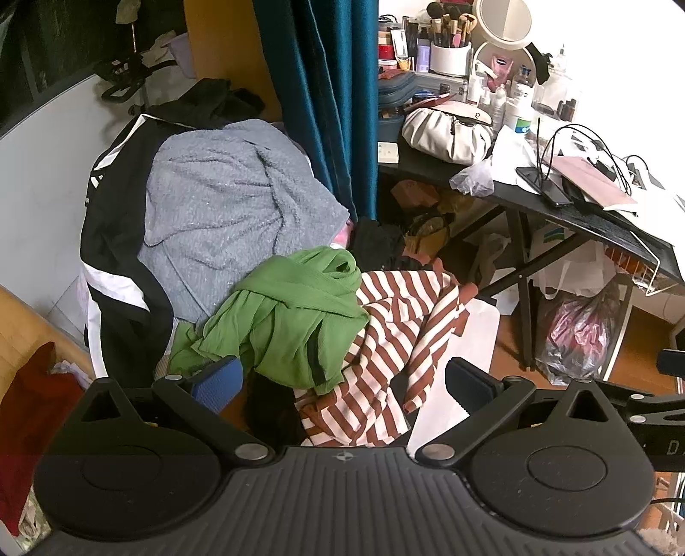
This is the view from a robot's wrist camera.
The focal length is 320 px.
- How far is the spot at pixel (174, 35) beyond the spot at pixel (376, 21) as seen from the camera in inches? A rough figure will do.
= 26
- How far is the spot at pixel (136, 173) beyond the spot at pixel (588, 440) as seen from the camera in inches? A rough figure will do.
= 16
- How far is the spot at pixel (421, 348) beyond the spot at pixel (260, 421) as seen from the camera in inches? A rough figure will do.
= 3
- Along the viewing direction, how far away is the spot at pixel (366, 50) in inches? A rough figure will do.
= 17
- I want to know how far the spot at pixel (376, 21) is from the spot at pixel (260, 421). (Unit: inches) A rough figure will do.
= 27
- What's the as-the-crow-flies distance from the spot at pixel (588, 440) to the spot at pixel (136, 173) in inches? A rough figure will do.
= 24
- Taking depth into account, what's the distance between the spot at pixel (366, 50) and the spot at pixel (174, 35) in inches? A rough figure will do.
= 55
